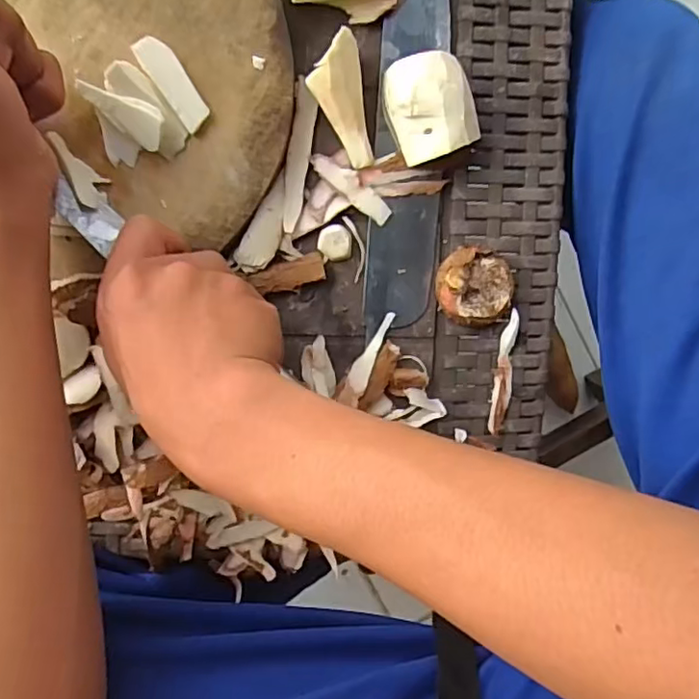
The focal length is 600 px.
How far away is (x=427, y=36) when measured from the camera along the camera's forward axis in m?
0.318

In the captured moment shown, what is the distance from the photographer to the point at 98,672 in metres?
0.251

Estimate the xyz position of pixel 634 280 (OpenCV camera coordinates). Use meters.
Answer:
(0.148, -0.036, 0.312)

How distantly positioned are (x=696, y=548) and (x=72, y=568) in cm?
22.3

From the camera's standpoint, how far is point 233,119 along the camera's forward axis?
305mm

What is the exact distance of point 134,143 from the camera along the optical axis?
11.78 inches

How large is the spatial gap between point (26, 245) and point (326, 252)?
0.470 feet

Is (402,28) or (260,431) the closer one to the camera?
(260,431)

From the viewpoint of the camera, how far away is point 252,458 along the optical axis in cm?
22.0

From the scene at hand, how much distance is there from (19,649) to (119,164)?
22.0cm

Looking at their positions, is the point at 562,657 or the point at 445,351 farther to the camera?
the point at 445,351

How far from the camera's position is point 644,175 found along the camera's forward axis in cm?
30.1

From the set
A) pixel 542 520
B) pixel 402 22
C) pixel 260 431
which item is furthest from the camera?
pixel 402 22

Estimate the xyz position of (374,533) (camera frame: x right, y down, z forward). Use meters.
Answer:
(0.008, 0.060, 0.197)

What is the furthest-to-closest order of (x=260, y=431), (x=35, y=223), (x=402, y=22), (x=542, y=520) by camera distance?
1. (x=402, y=22)
2. (x=35, y=223)
3. (x=260, y=431)
4. (x=542, y=520)

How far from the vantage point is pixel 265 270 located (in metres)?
0.325

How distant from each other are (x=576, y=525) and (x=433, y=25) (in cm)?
26.5

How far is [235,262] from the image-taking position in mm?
322

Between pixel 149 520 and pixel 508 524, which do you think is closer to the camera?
pixel 508 524

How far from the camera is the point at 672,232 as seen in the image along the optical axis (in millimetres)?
291

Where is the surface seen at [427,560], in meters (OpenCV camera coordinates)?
(0.024, 0.066, 0.187)

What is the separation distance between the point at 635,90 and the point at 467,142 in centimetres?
8.8

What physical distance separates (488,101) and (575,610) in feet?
0.857
